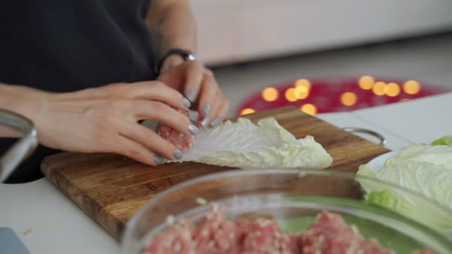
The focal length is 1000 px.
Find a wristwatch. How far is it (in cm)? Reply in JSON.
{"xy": [175, 52], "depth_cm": 161.8}
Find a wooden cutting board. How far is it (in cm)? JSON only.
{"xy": [142, 181], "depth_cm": 131.3}
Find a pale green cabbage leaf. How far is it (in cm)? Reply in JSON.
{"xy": [256, 146], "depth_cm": 140.9}
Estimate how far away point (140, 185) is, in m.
1.302
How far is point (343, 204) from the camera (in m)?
1.041
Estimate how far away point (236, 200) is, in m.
1.044
